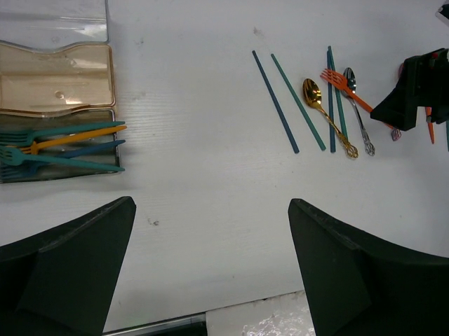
Prompt: Estimate the straight-line distance from the gripper tips to the gold spoon @ (x=311, y=90). Answer in mm. Roughly is fine.
Response: Estimated at 375 millimeters.

Prompt: fingertips—the silver spoon @ (x=348, y=73) distance? Answer in mm. Roughly is fine.
Response: Distance is 441 millimeters.

Prompt: Fingertips to the teal fork @ (x=11, y=138): how far? Answer in mm. Roughly is fine.
Response: The teal fork @ (x=11, y=138) is 338 millimeters away.

Prompt: Along the tool's pointing axis, how far past the tip is the dark blue plastic fork @ (x=27, y=169)? Answer in mm. Roughly is fine.
Response: The dark blue plastic fork @ (x=27, y=169) is 142 millimeters ahead.

Prompt: The dark blue plastic fork @ (x=27, y=169), relative to the gripper: left side or right side?
Response: Left!

